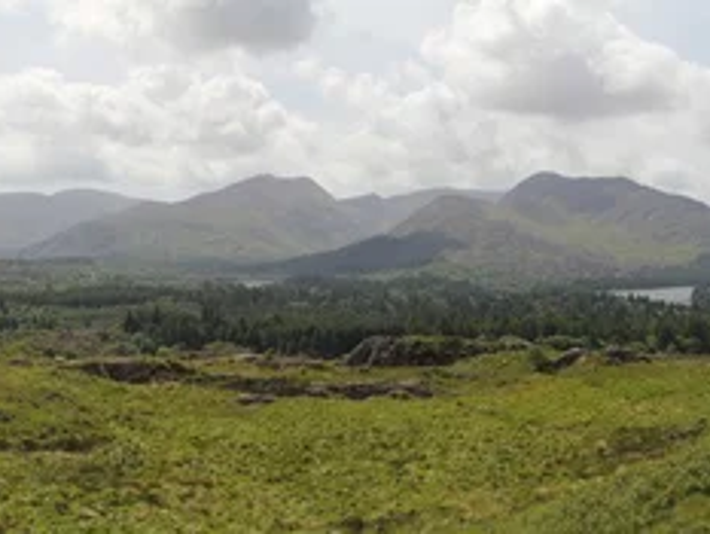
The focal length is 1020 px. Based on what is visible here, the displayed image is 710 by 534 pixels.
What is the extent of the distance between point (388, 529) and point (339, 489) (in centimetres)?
1135

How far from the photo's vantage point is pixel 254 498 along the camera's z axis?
6042 centimetres

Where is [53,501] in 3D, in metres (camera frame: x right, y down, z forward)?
(-17.78, 13.82, 59.75)

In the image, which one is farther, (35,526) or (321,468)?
(321,468)

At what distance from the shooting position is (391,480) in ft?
206

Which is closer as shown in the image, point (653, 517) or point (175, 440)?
point (653, 517)

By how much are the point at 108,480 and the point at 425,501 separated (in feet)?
73.1

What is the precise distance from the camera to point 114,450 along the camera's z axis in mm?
74473

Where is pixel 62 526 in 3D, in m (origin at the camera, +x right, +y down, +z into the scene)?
(-15.59, 13.79, 54.04)

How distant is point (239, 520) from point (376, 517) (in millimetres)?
7850

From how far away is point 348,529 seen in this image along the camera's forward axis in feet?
170

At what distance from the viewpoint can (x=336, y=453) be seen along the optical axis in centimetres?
7174

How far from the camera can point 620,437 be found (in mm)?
68929

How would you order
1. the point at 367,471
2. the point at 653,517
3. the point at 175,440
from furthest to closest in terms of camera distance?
1. the point at 175,440
2. the point at 367,471
3. the point at 653,517

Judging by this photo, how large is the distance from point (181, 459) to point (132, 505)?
12665 mm

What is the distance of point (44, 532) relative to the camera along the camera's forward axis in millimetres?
52624

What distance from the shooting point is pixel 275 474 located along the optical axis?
2644 inches

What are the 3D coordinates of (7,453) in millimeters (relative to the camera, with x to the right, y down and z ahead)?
(-25465, 13616, 74255)

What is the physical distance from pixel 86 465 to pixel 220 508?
15429 mm

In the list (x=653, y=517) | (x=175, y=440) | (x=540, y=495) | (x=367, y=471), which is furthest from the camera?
(x=175, y=440)

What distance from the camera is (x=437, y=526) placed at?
48085 millimetres

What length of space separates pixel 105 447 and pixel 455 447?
26281 millimetres
